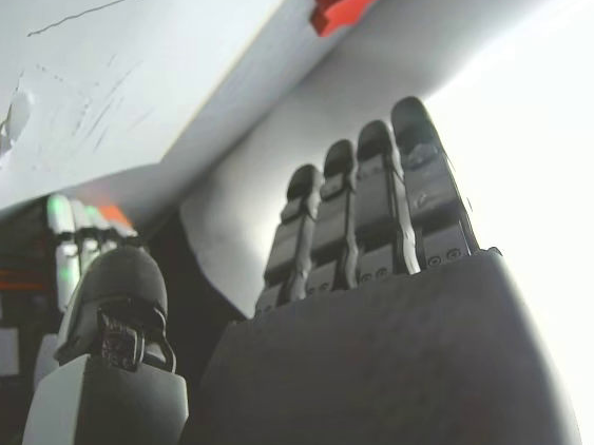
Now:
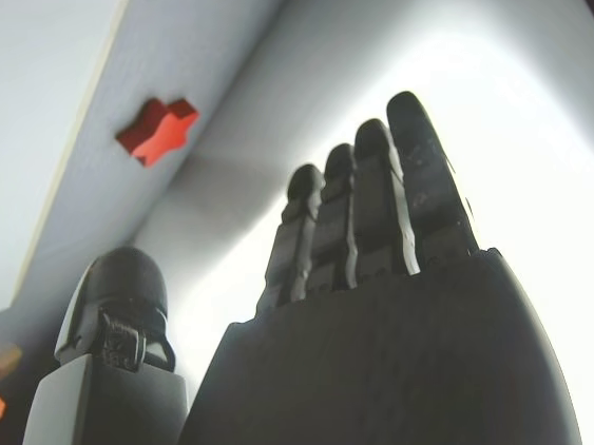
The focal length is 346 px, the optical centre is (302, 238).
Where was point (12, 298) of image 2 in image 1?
[163, 155]
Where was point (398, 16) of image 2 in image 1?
out of view
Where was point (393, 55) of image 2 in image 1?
out of view
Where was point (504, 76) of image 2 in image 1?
out of view
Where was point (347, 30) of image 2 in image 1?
out of view
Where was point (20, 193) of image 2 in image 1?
[240, 22]
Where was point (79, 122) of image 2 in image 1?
out of view
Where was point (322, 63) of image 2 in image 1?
out of view
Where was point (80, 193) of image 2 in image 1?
[260, 51]
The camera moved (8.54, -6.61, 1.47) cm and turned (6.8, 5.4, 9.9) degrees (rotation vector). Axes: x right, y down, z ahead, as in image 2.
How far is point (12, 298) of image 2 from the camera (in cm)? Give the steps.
Match in image 1: (163, 155)
Lens distortion: small
Without the rotation = (163, 155) rotated by (-6.8, -5.4, -9.9) degrees = (117, 223)
Parallax in x = 117 - 12 = 105 px
Pixels from centre = 117 - 302 = -185 px
Depth = (focal length * move right - pixels from centre * move ahead) / parallax = (346 * 8.54 - (-185) * 1.47) / 105 = (2954.84 - (-271.95)) / 105 = 3226.79 / 105 = 30.7 cm
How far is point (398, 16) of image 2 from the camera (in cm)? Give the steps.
Match in image 1: out of view, so can't triangulate
Depth by eye ≈ 25.4 cm
